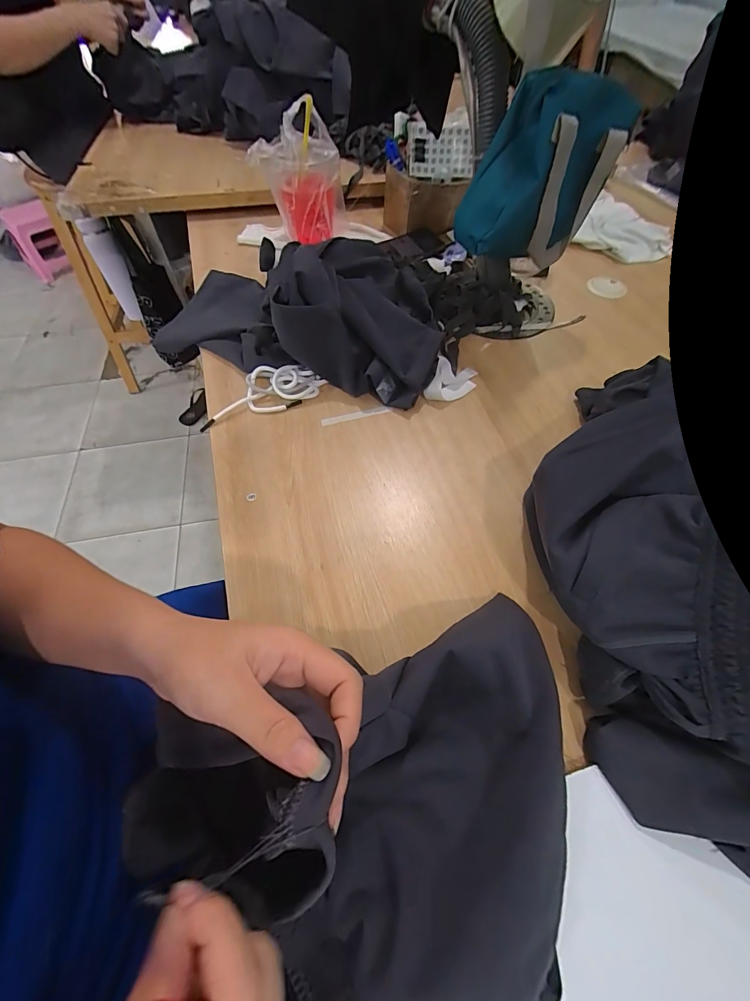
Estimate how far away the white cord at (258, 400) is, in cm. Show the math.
Opposite edges: (207, 420), (320, 391)
True span ≈ 15.9 cm
Apparent span = √((320 - 207)² + (420 - 391)²) = 117 px
Focal length ≈ 380 px
Depth = focal length × true span / apparent span = 380 × 15.9 / 117 = 51.6 cm
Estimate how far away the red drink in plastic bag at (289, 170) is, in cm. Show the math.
Opposite edges: (282, 119), (338, 228)
True span ≈ 22.0 cm
Apparent span = √((338 - 282)² + (228 - 119)²) = 123 px
Depth = focal length × true span / apparent span = 380 × 22.0 / 123 = 68.0 cm
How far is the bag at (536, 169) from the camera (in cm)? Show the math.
Opposite edges: (594, 72), (501, 258)
True span ≈ 25.0 cm
Apparent span = √((594 - 501)² + (258 - 72)²) = 208 px
Depth = focal length × true span / apparent span = 380 × 25.0 / 208 = 45.7 cm
